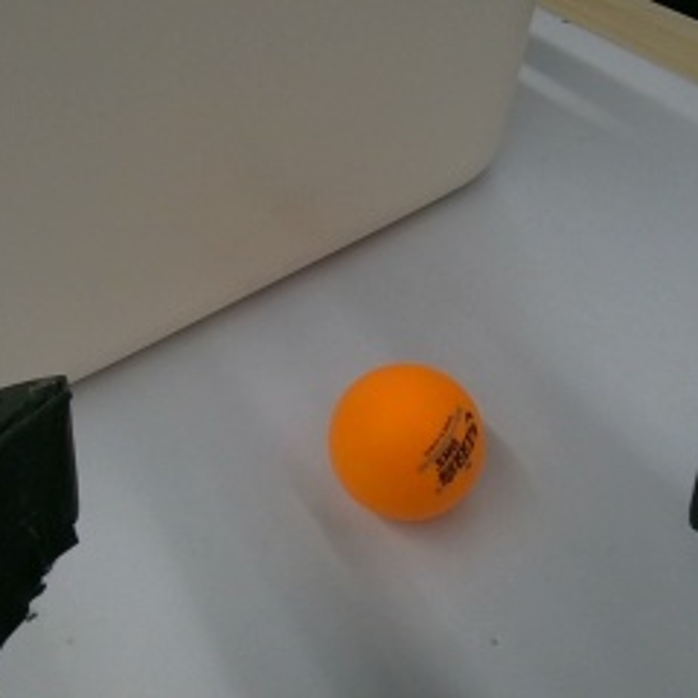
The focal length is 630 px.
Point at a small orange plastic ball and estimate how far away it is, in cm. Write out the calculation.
Location: (408, 440)
Edges: (407, 364), (407, 522)
Span in the image = 522 - 364 = 158 px
Real span ≈ 3.9 cm
Distance from the camera = focal length × real span / span in the image = 630 × 3.9 / 158 = 15.6 cm
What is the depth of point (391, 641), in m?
0.155
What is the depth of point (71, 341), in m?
0.184
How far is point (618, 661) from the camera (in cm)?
14.9
